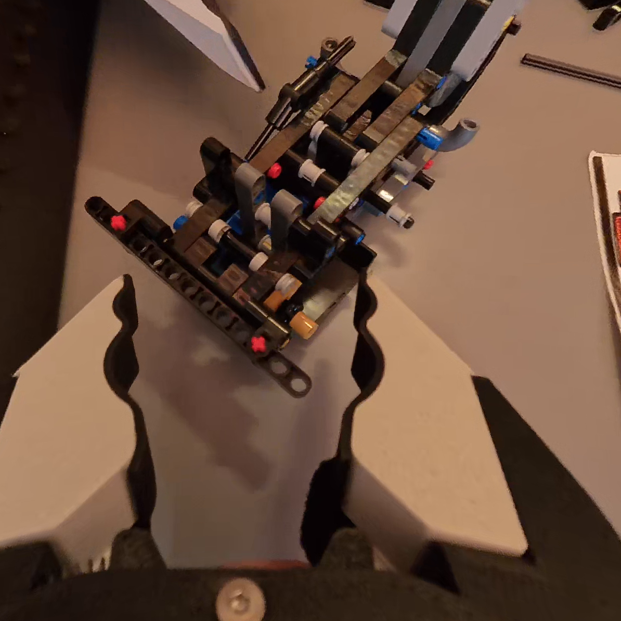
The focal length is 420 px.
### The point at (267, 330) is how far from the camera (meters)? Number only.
0.134

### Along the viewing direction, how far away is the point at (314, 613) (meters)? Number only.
0.049

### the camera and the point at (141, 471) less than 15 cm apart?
Yep

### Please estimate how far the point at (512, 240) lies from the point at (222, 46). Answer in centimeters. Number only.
15.6

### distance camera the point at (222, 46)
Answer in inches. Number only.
6.4

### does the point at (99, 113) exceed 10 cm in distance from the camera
Yep

